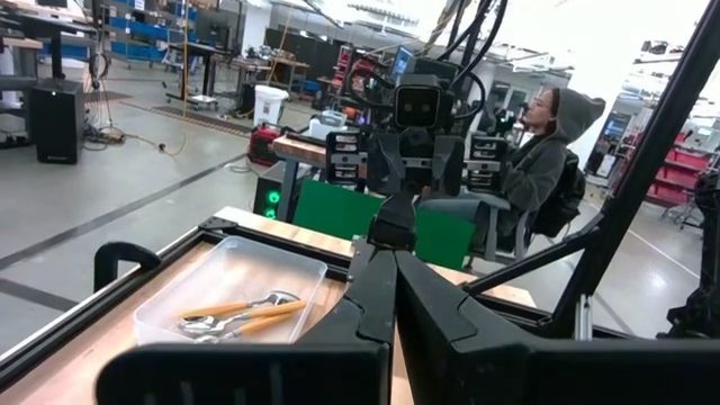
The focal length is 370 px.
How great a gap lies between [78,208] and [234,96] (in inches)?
133.13

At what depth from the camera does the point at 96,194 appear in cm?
259.8

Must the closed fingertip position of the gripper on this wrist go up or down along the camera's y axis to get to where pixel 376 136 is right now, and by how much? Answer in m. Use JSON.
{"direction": "up", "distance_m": 0.088}

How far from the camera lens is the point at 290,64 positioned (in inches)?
195.13

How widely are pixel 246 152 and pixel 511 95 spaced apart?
11.474 feet

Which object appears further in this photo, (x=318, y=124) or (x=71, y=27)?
(x=71, y=27)

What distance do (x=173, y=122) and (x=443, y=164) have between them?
522.0 centimetres

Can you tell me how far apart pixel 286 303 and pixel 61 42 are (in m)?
4.380

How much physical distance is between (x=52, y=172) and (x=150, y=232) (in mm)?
1167

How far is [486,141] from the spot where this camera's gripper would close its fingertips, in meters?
0.306

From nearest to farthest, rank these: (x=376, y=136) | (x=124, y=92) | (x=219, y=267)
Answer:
(x=376, y=136)
(x=219, y=267)
(x=124, y=92)

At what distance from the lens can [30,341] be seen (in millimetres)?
418

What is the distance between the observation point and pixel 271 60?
495.6cm

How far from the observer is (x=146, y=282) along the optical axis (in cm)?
56.7

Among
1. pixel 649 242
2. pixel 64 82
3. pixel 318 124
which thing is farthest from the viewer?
pixel 649 242

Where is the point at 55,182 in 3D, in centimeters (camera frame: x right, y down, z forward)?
(-222.6, -16.3, 261.3)

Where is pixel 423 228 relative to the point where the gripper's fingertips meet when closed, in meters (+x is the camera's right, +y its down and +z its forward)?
(0.269, 0.088, 1.552)

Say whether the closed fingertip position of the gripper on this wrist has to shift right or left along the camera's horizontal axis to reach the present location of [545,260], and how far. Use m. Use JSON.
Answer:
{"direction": "right", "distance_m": 0.319}

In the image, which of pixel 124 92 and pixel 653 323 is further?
pixel 124 92

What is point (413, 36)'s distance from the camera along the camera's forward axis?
4698 millimetres

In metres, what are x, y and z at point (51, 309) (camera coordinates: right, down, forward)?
(-1.351, 0.454, 1.563)

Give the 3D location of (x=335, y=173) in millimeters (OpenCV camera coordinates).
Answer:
(-29, -34, 395)

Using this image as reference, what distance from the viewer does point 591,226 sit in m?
0.631

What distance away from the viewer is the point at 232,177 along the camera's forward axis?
349.0 centimetres

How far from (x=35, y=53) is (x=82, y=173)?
1.290 meters

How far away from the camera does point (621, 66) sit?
4.373 meters
